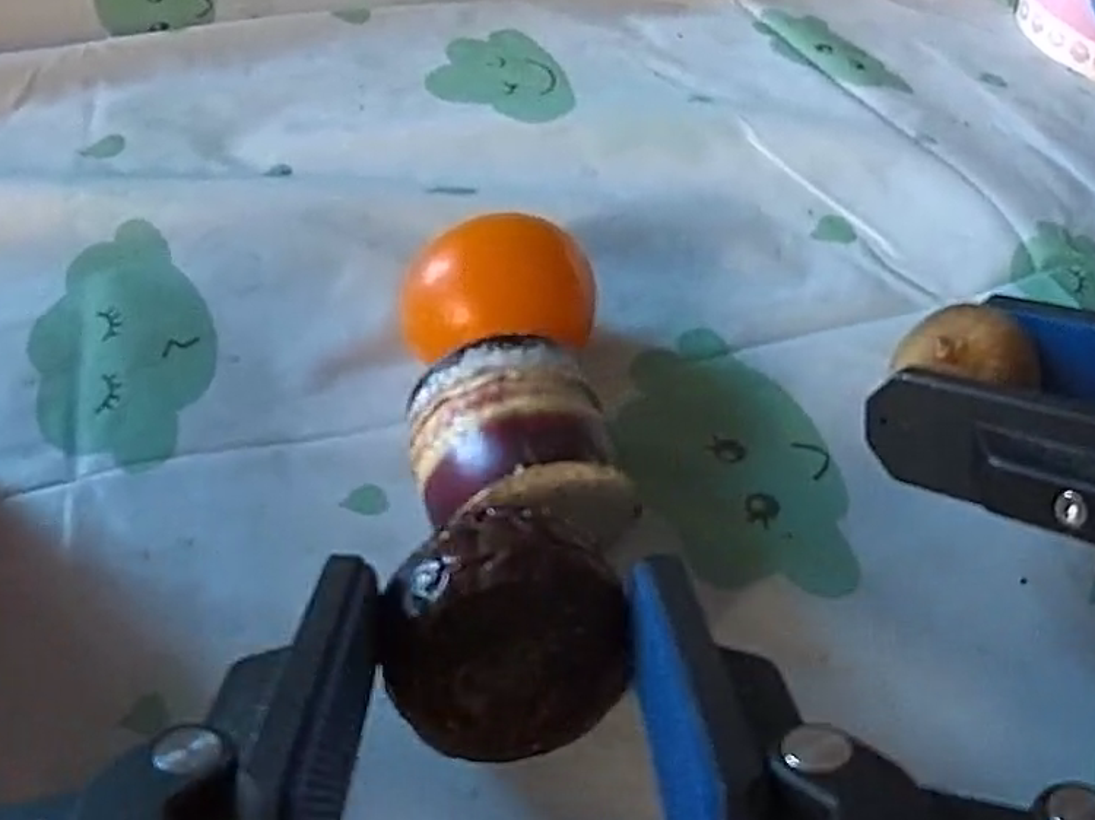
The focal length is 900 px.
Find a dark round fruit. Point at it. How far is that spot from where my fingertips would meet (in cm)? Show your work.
Where the fingertips would meet: at (500, 590), depth ≈ 13.1 cm
Dark round fruit: at (507, 632), depth ≈ 11.2 cm
Forward = object depth - fingertip depth = 11.2 - 13.1 = -1.9 cm
Right of the fingertips ≈ 0.1 cm
Down from the fingertips ≈ 0.1 cm
Total distance = sqrt(forward^2 + right^2 + down^2) = sqrt((-1.9)^2 + 0.1^2 + 0.1^2) = 1.9 cm
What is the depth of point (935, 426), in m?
0.12
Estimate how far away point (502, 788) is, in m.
0.12
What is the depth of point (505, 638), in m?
0.11
